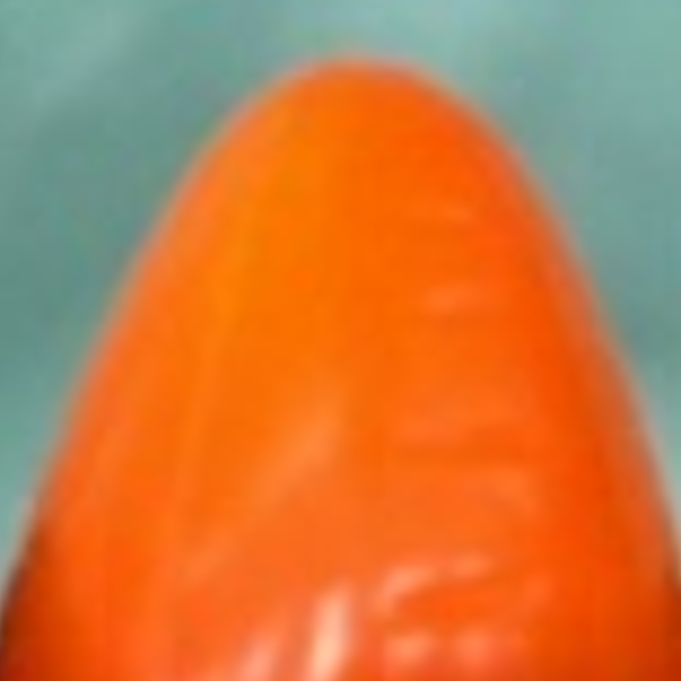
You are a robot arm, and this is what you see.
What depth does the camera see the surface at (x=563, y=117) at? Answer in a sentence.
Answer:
Along the camera's viewing axis, the surface at (x=563, y=117) is 5.3 inches out.
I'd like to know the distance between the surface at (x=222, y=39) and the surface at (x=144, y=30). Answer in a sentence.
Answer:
As the crow flies, the surface at (x=222, y=39) to the surface at (x=144, y=30) is 0.3 inches.
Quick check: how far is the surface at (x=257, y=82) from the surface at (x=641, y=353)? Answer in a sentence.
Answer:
The distance from the surface at (x=257, y=82) to the surface at (x=641, y=353) is 2.0 inches.
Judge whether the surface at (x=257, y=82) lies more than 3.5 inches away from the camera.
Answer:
yes
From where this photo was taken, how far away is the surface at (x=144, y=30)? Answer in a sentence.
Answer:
The range from the camera to the surface at (x=144, y=30) is 5.1 inches.
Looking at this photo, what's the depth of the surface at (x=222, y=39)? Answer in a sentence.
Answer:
The z-distance from the camera to the surface at (x=222, y=39) is 5.1 inches.
